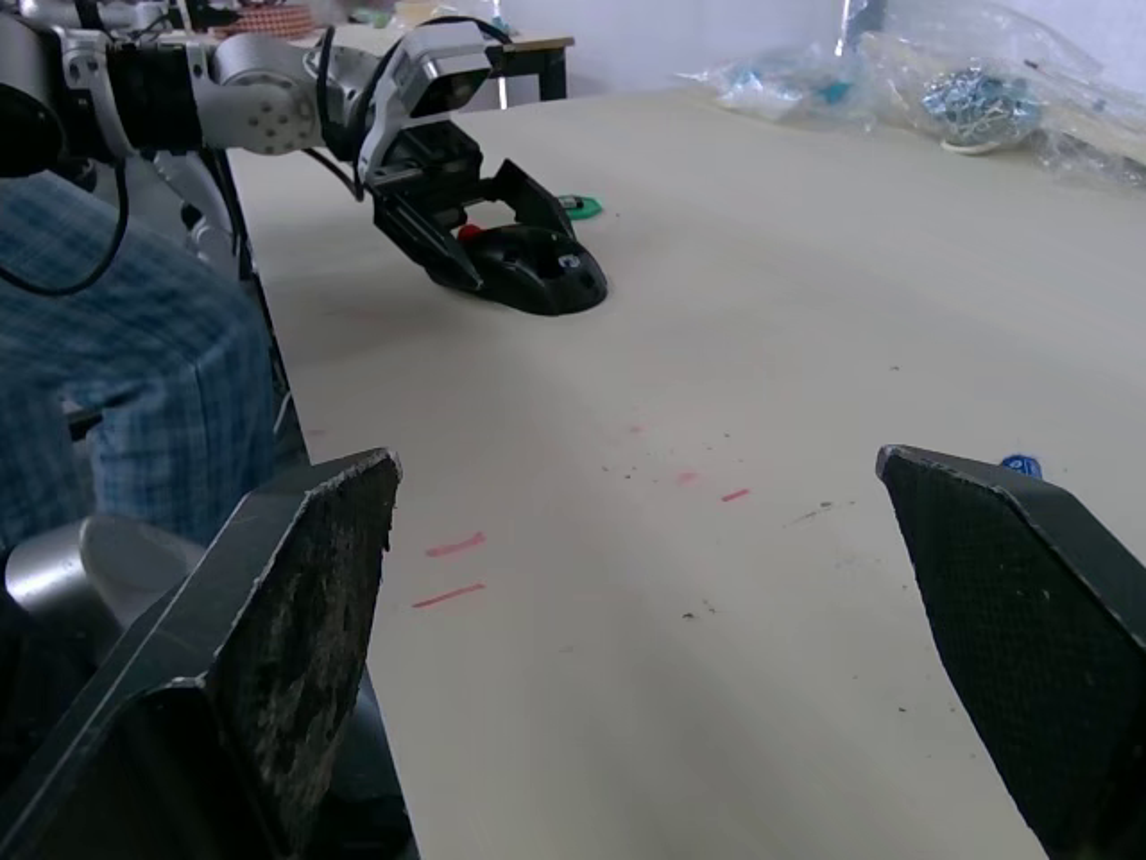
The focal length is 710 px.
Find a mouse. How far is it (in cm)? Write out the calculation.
Location: (534, 269)
Edge pixels: (477, 269), (600, 269)
Size in the image = 600 − 477 = 123 px
True size ≈ 6.9 cm
Depth = focal length × true size / size in the image = 710 × 6.9 / 123 = 39.8 cm
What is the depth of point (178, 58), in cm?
38.0
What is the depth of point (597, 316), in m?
0.387
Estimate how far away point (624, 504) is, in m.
0.258
